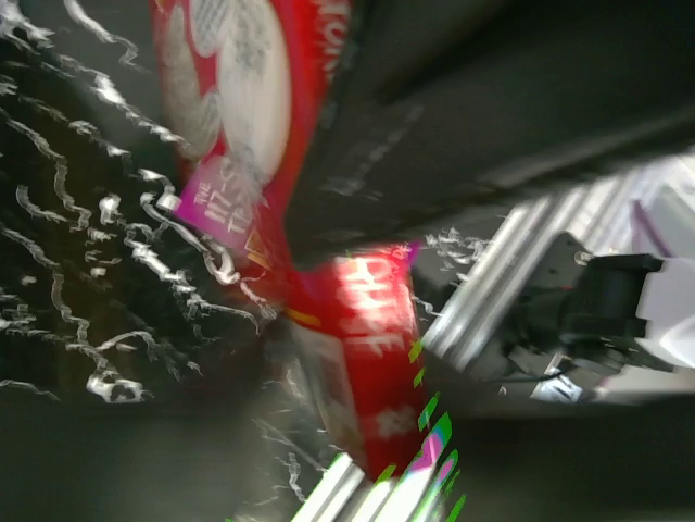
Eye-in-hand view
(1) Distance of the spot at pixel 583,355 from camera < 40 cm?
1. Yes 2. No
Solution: 1
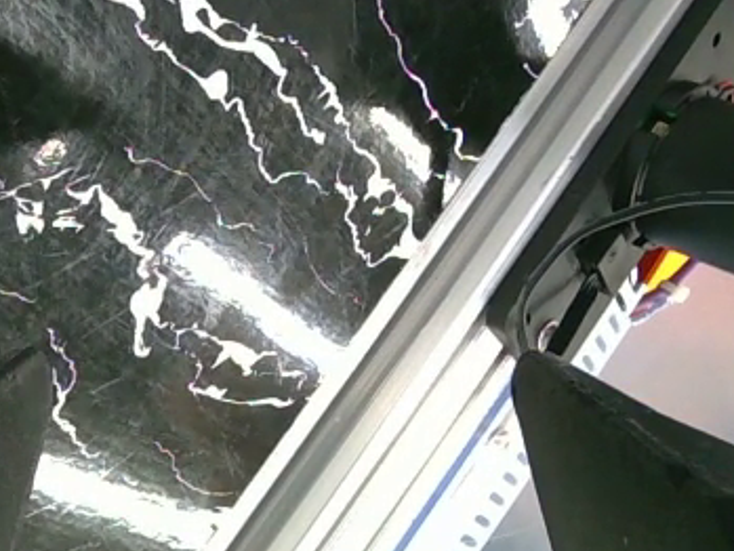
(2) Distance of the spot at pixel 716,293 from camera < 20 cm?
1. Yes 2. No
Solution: 2
